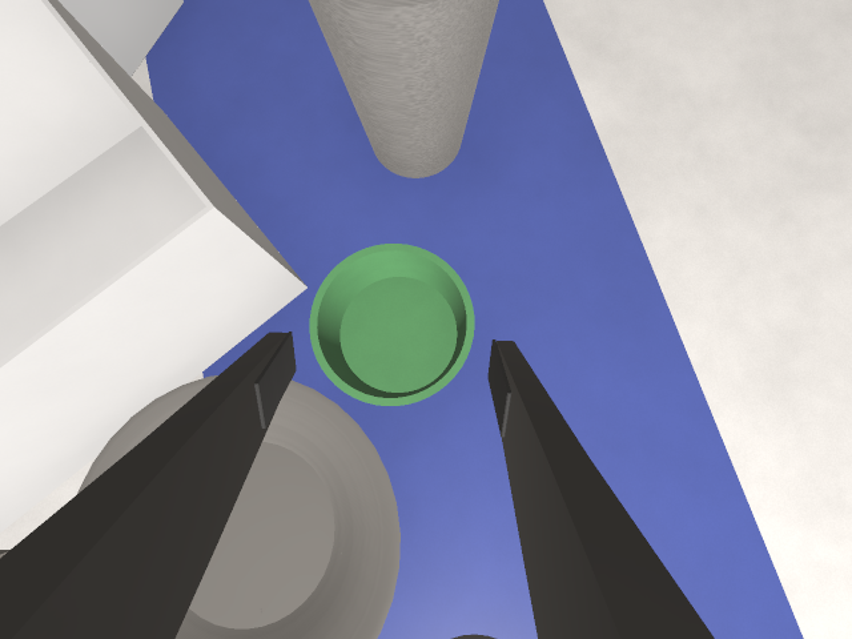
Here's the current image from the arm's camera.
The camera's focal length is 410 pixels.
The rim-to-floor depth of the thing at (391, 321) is 3.1 centimeters.
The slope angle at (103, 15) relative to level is 90°.
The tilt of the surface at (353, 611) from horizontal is 30°.
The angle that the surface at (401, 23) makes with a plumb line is 6°.
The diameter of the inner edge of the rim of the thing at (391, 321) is 6.2 centimeters.
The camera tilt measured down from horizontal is 79°.
